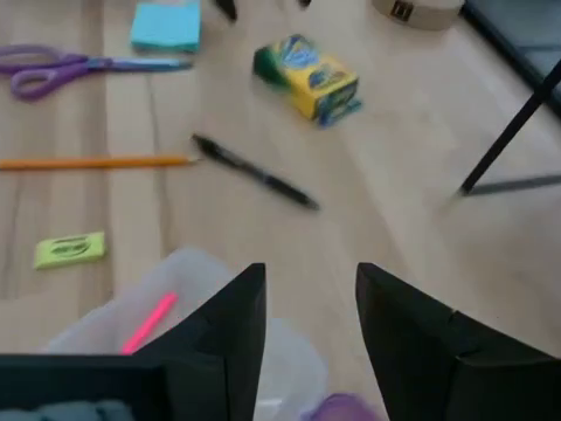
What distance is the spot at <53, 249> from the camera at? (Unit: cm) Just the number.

27.6

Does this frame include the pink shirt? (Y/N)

N

